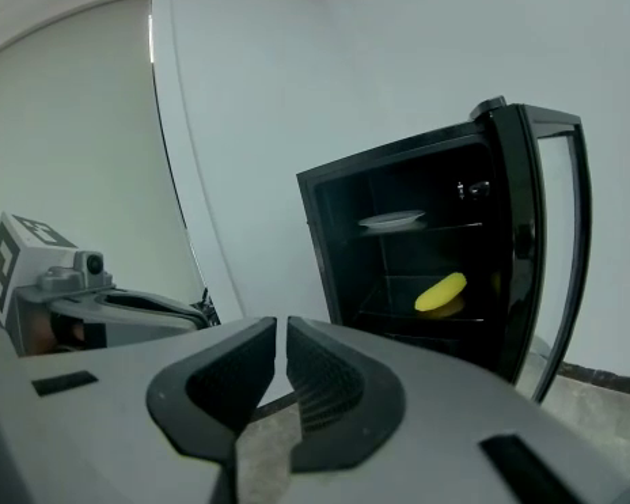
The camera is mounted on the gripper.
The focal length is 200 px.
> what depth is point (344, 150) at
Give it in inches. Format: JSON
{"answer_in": 36.1}
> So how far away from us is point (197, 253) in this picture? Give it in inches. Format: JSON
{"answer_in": 26.9}
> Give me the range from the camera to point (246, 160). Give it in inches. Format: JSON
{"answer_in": 28.3}
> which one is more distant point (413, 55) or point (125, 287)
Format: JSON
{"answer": "point (125, 287)"}
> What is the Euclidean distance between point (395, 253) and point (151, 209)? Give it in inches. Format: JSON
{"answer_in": 41.5}
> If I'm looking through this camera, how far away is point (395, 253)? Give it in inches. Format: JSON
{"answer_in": 27.4}
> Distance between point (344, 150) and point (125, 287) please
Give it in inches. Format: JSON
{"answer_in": 49.9}
